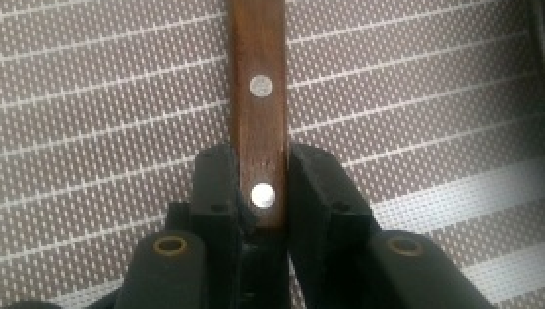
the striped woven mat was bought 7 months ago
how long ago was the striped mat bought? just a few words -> 7 months ago
Depth comparison between point (370, 229) and point (60, 63): which is farther? -> point (60, 63)
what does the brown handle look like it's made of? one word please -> wood
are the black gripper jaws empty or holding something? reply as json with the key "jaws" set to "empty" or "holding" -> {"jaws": "holding"}
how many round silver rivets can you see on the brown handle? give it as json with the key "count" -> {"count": 2}
